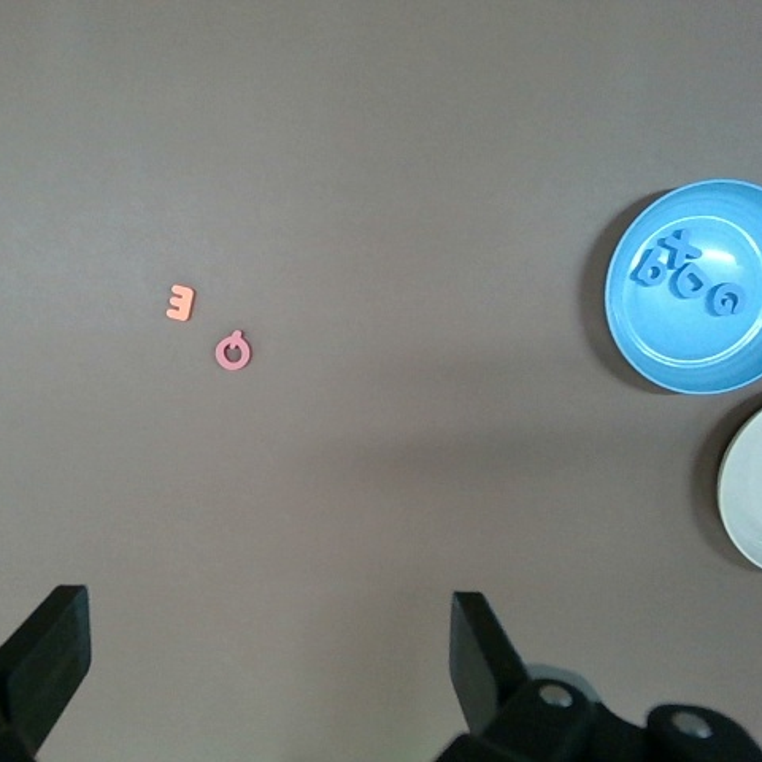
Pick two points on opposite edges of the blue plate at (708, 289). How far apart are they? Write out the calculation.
Physical size ~ 19.6 cm
Edge pixels: (708, 181), (708, 392)
Size in the image = 392 - 181 = 211 px
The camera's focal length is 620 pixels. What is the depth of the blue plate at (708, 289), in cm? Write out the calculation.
Distance from the camera = focal length * physical size / size in the image = 620 * 19.6 / 211 = 57.6 cm
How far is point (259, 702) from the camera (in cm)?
65.7
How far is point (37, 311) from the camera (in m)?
0.597
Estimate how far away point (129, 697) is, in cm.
65.6
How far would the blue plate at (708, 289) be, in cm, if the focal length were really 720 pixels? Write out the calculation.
Distance from the camera = focal length * physical size / size in the image = 720 * 19.6 / 211 = 66.9 cm
